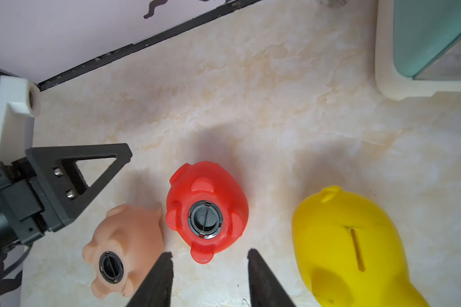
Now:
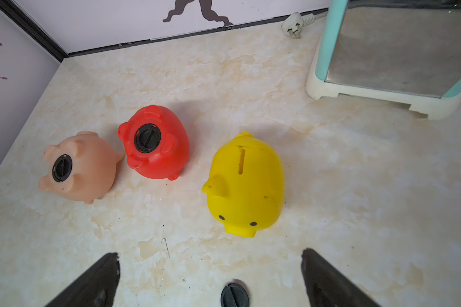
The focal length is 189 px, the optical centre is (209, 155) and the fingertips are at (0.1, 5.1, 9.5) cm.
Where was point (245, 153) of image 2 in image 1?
[359, 237]
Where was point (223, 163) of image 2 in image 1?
[329, 254]
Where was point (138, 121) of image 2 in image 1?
[186, 199]
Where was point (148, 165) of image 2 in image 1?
[215, 250]
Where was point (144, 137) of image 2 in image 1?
[200, 216]
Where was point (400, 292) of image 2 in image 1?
out of view
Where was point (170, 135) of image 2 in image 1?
[236, 216]
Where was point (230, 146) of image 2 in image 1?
[328, 224]
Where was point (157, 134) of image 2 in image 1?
[216, 212]
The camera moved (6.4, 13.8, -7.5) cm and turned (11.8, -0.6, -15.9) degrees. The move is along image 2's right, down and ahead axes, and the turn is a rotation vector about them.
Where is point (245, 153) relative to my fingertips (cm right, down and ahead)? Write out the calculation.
Match in image 1: (359, 237)
Lens distortion: small
Corrected for the turn = (359, 237) rotated by (-11.8, 0.6, 15.9) degrees = (347, 336)
Parallax in y = 336 − 153 = 183 px
Pixels from centre = 336 − 155 = 181 px
Depth = (focal length × move down − pixels from centre × move ahead) ÷ parallax = (189 × 13.8 − 181 × (-7.5)) ÷ 183 = (2608.2 − (-1357.5)) ÷ 183 = 3965.7 ÷ 183 = 21.7 cm
Right of the camera = (x − centre x) × depth ÷ focal length = (245 − 209) × 21.7 ÷ 189 = 4.1 cm
Down from the camera = (y − centre y) × depth ÷ focal length = (153 − 155) × 21.7 ÷ 189 = -0.2 cm
From the fingertips = (right, down, depth) − fingertips = (4.1, -0.2, 21.7) − (0.1, 5.1, 9.5) = (4.0, -5.3, 12.2) cm
Is that point where the fingertips would close? no
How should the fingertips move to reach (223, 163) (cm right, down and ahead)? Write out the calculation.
Match in image 1: (329, 254)
Lens distortion: small
Corrected for the turn = (329, 254) rotated by (-11.8, 0.6, 15.9) degrees = (309, 348)
Parallax in y = 348 − 163 = 185 px
Pixels from centre = 348 − 155 = 193 px
Depth = (focal length × move down − pixels from centre × move ahead) ÷ parallax = (189 × 13.8 − 193 × (-7.5)) ÷ 185 = (2608.2 − (-1447.5)) ÷ 185 = 4055.7 ÷ 185 = 21.9 cm
Right of the camera = (x − centre x) × depth ÷ focal length = (223 − 209) × 21.9 ÷ 189 = 1.6 cm
Down from the camera = (y − centre y) × depth ÷ focal length = (163 − 155) × 21.9 ÷ 189 = 0.9 cm
From the fingertips = (right, down, depth) − fingertips = (1.6, 0.9, 21.9) − (0.1, 5.1, 9.5) = (1.5, -4.2, 12.4) cm
Is that point where the fingertips would close? no
